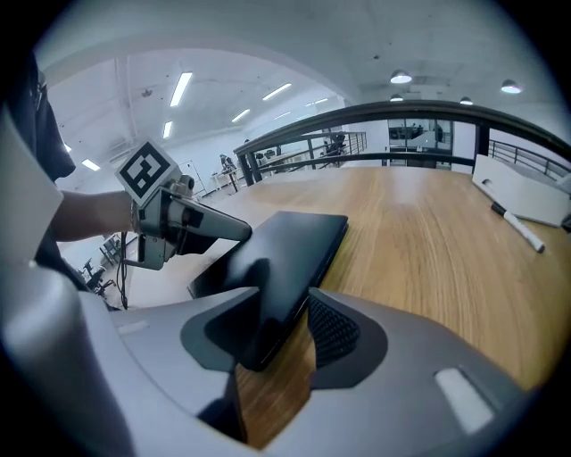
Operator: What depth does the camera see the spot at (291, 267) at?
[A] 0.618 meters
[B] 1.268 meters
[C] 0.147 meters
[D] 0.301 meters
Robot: C
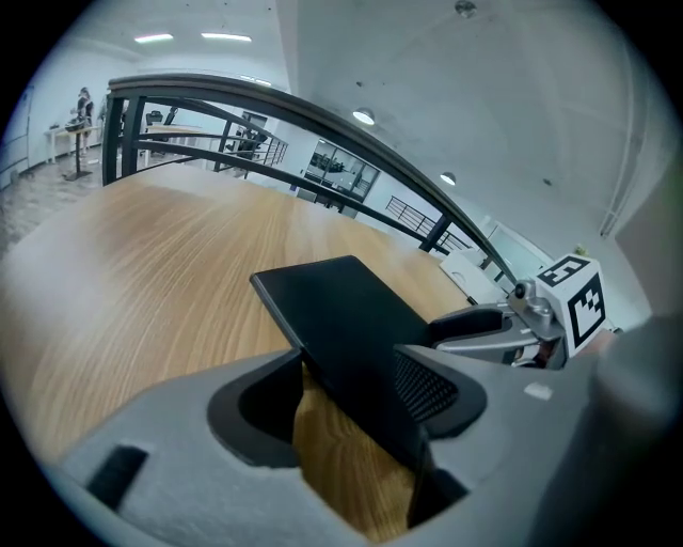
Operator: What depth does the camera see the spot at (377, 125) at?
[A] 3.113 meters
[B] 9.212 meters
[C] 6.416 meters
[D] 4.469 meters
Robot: D
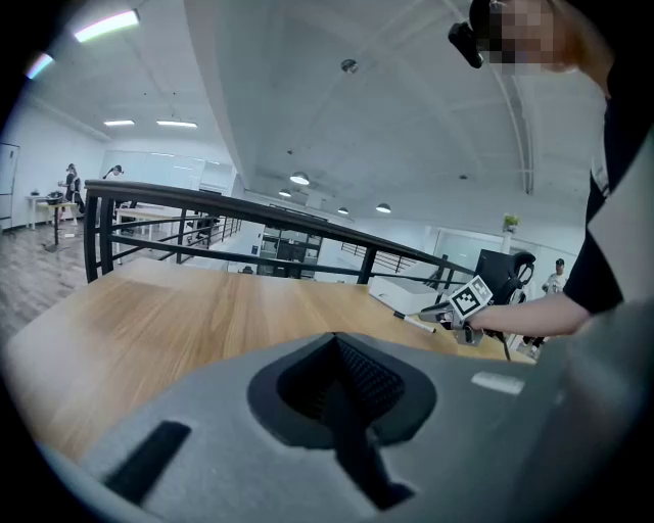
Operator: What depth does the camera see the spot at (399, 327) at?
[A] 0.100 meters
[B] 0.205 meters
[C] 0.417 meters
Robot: C
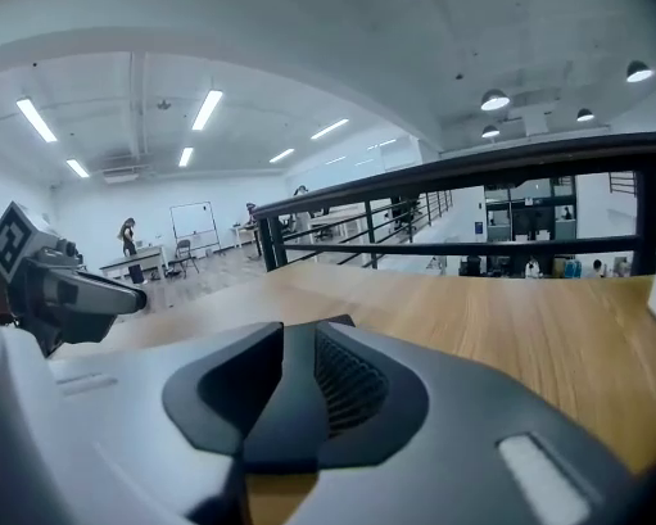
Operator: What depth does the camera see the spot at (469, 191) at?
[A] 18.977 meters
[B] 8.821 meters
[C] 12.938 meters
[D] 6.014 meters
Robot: D
